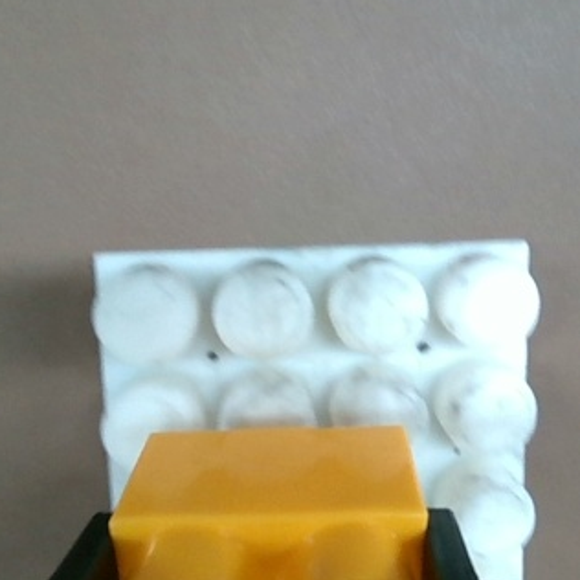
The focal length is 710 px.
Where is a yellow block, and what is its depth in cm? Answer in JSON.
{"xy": [274, 509], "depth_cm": 14.2}
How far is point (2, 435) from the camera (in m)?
0.215
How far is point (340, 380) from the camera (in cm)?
20.9
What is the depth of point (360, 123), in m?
0.210
